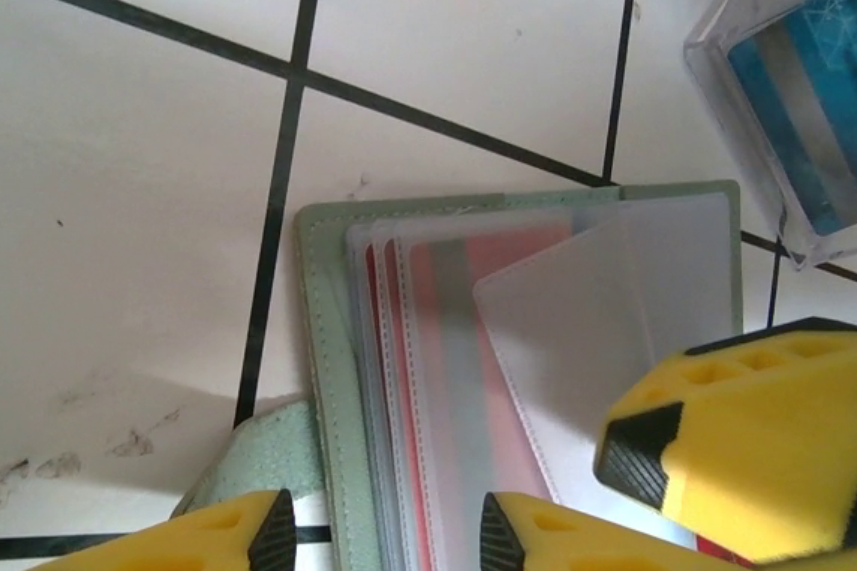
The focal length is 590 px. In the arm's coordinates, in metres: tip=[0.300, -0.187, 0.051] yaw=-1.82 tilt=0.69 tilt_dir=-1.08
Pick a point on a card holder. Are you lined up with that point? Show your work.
Card holder: pixel (318, 391)
Going straight down, the gripper lands at: (286, 457)
Error right in the image ~ 0.008 m
Error up in the image ~ 0.013 m
Image right, in the arm's axes = (cos(yaw), sin(yaw)) = (cos(-1.82), sin(-1.82)) = (-0.247, -0.969)
Image up, in the arm's axes = (-sin(yaw), cos(yaw)) = (0.969, -0.247)
Move = error right * image right + error up * image up = 0.008 * (-0.247, -0.969) + 0.013 * (0.969, -0.247) = (0.011, -0.011) m
Target = tip + move = (0.300, -0.187) + (0.011, -0.011) = (0.311, -0.198) m
Distance to move = sqrt(0.011**2 + (-0.011)**2) = 0.016 m
Lined up (within 0.02 m)? 0.016 < 0.02, so yes
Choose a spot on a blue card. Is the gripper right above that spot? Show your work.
Blue card: pixel (809, 107)
Going straight down, the gripper lands at: (286, 457)
Error right in the image ~ 0.171 m
Error up in the image ~ 0.096 m
Image right, in the arm's axes = (cos(yaw), sin(yaw)) = (cos(-1.82), sin(-1.82)) = (-0.247, -0.969)
Image up, in the arm's axes = (-sin(yaw), cos(yaw)) = (0.969, -0.247)
Move = error right * image right + error up * image up = 0.171 * (-0.247, -0.969) + 0.096 * (0.969, -0.247) = (0.051, -0.189) m
Target = tip + move = (0.300, -0.187) + (0.051, -0.189) = (0.351, -0.376) m
Distance to move = sqrt(0.051**2 + (-0.189)**2) = 0.196 m
Lined up (within 0.02 m)? 0.196 >= 0.02, so no
